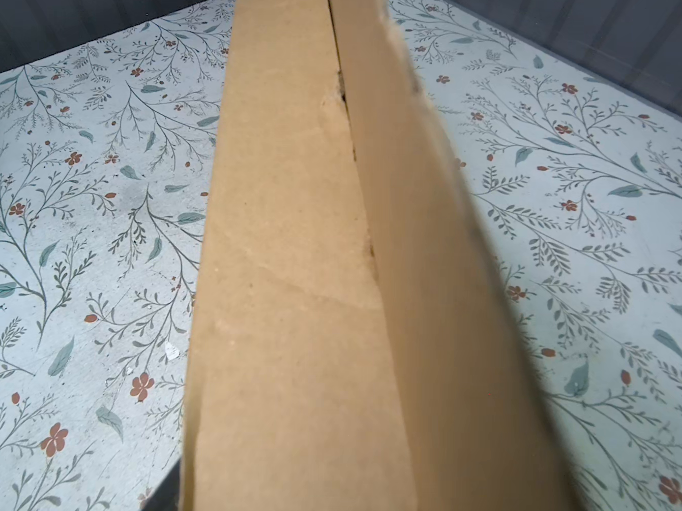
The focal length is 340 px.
Work out which of the spot at pixel x=88, y=364 and the spot at pixel x=630, y=146 is closer to the camera. -> the spot at pixel x=88, y=364
Is the spot at pixel x=61, y=228 nearer than 0.1 meters to the camera or not? (yes/no) -> no
Report the depth value at the spot at pixel x=348, y=153. -> approximately 0.108 meters
Camera distance of the spot at pixel x=99, y=9? -> approximately 0.508 meters
How far into the scene is the spot at pixel x=622, y=233, counting from the camera? -> approximately 0.334 meters
